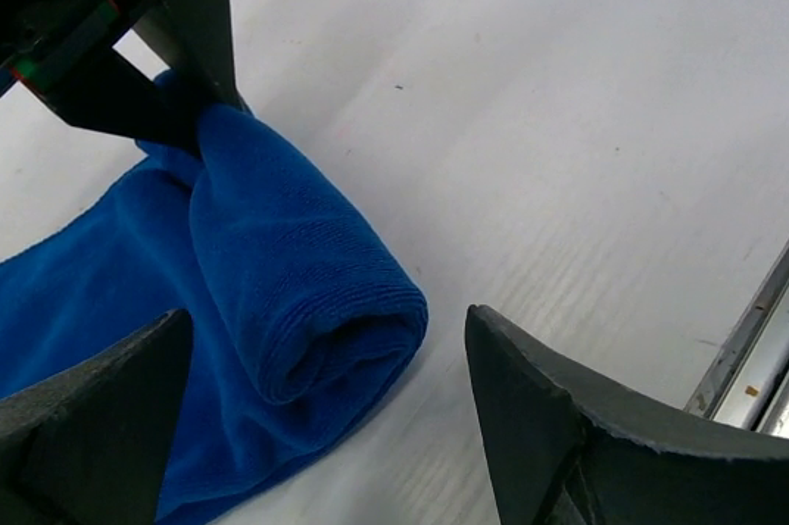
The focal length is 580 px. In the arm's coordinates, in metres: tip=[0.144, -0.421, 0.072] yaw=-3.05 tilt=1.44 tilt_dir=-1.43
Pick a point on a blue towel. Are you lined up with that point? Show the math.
Blue towel: at (309, 316)
Where the gripper would land if lowered vertically: (331, 320)
Gap right in the image ≈ -0.003 m
Gap up in the image ≈ -0.002 m
Image right, in the arm's axes = (cos(yaw), sin(yaw)) = (cos(-3.05), sin(-3.05)) = (-0.996, -0.091)
Image up, in the arm's axes = (-sin(yaw), cos(yaw)) = (0.091, -0.996)
Move = gap right × image right + gap up × image up = -0.003 × (-0.996, -0.091) + (-0.002) × (0.091, -0.996) = (0.003, 0.002) m
Target = tip + move = (0.144, -0.421) + (0.003, 0.002) = (0.147, -0.419) m
Distance to move = √(0.003² + 0.002²) = 0.004 m
Lined up (within 0.02 m)? 0.004 < 0.02, so yes
